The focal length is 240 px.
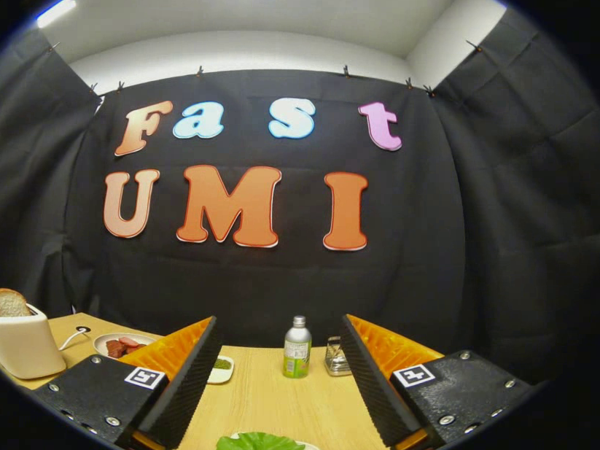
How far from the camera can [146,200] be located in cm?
80.9

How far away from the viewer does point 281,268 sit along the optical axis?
781 millimetres

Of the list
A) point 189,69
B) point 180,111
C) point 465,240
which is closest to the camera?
point 465,240

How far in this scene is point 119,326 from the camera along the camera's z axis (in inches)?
23.31

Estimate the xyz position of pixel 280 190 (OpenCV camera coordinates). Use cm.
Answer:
(-6.8, -13.7, 82.2)

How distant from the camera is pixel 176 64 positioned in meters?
1.049

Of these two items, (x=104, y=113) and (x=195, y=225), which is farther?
(x=104, y=113)

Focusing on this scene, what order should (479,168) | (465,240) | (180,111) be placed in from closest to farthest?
1. (479,168)
2. (465,240)
3. (180,111)

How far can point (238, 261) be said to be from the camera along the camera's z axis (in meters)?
0.780

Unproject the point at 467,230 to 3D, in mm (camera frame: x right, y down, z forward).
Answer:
(661, 29, 775)

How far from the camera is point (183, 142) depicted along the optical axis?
2.803 feet

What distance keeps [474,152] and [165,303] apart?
134.6cm

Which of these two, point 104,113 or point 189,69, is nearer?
point 104,113

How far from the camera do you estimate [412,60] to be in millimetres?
1210

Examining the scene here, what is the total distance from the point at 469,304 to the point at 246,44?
203.3 cm

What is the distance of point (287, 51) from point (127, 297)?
1761mm

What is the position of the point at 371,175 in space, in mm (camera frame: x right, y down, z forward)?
(267, -209, 845)

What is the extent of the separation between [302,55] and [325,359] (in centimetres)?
170.0

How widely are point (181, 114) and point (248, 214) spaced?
64.3 centimetres

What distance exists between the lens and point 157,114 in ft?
2.898

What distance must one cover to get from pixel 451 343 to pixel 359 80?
4.600 feet

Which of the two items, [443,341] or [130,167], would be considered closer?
[443,341]

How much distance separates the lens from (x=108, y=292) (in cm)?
76.8
